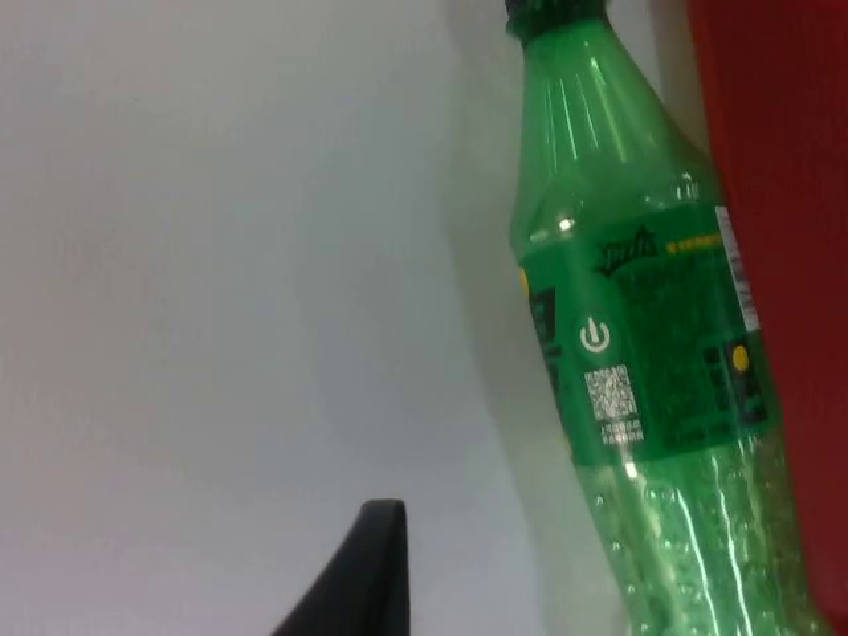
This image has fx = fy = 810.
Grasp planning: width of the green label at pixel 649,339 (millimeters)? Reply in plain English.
The green label at pixel 649,339 is approximately 56 mm in width.
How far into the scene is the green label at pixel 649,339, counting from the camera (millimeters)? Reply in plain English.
Relative to the camera, the green label at pixel 649,339 sits at a depth of 205 mm.
